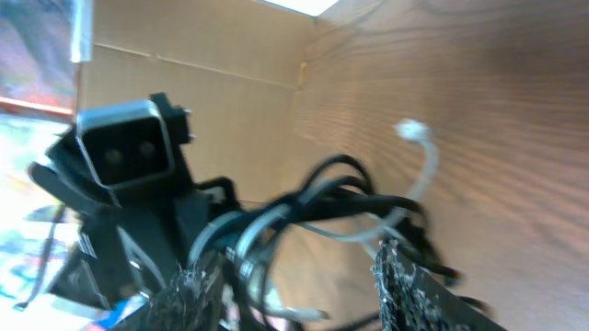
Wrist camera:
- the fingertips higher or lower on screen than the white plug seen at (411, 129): lower
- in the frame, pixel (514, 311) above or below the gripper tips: below
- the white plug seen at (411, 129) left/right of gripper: right
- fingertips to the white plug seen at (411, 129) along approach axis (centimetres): 32
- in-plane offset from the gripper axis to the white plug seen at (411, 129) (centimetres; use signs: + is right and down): [16, 5]
